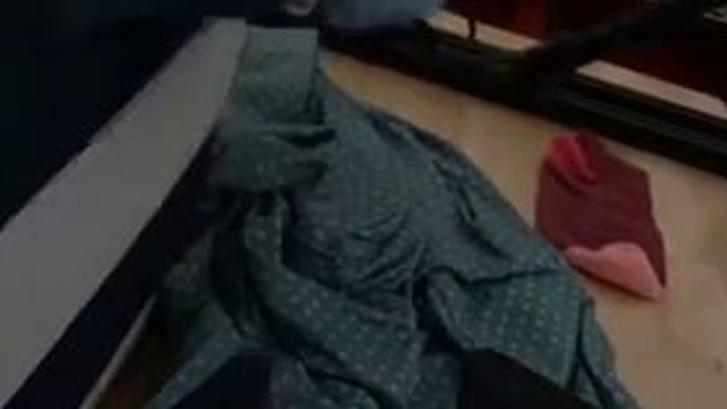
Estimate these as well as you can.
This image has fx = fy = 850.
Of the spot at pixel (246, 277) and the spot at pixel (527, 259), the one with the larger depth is the spot at pixel (527, 259).
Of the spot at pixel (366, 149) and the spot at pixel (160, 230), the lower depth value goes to the spot at pixel (160, 230).
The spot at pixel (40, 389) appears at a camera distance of 233 mm.
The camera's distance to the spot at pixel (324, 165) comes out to 419 mm.
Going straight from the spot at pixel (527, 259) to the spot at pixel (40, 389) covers 261 mm.
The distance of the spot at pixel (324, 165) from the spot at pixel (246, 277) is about 90 mm.
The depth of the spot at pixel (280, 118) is 451 mm.
